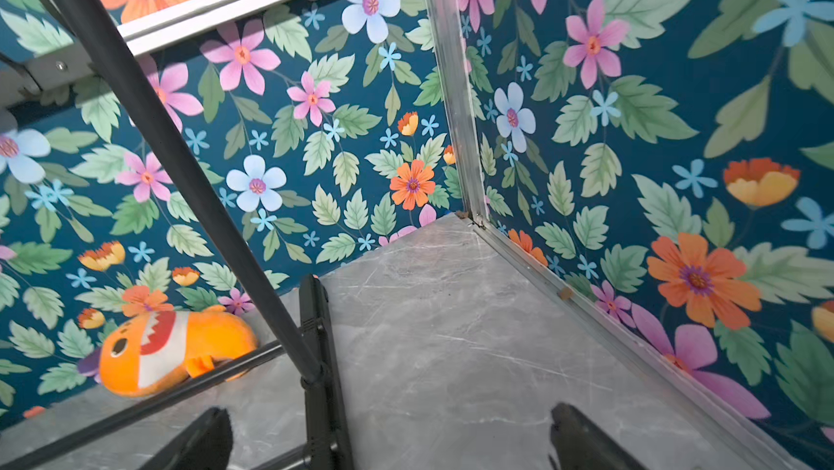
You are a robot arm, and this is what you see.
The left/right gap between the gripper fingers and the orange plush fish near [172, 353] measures twenty-eight centimetres to the left.
